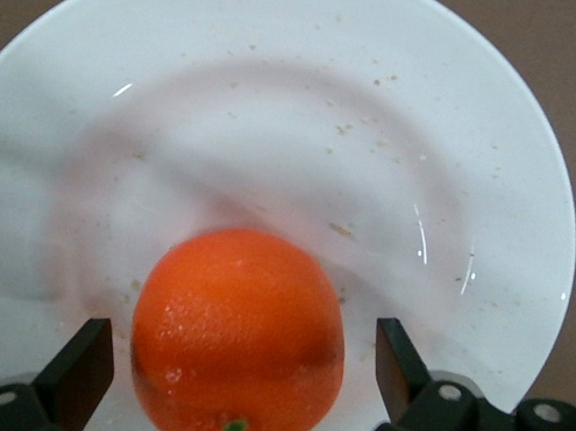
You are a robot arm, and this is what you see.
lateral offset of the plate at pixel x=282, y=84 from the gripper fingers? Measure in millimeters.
Probably 13mm to the right.
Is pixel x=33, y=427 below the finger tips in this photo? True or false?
True.
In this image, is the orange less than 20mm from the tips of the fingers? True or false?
false
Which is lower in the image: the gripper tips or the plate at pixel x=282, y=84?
In the image, the gripper tips appear lower than the plate at pixel x=282, y=84.
